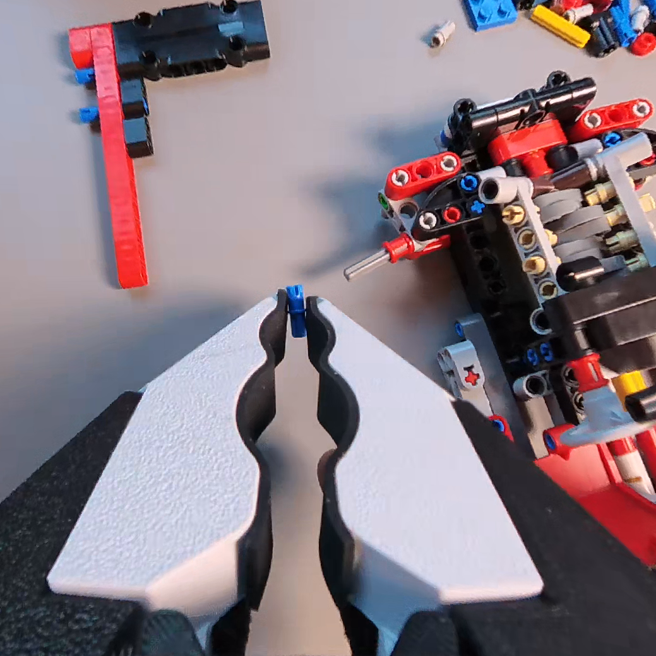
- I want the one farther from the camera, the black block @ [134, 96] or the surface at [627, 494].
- The black block @ [134, 96] lies farther out.
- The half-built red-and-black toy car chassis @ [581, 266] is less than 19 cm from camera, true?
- yep
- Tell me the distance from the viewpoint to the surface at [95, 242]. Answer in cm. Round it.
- Looks like 18 cm.
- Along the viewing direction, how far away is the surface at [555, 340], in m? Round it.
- Looks like 0.14 m.
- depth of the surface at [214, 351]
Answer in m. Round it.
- Its depth is about 0.11 m.
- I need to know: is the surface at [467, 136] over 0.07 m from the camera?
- yep
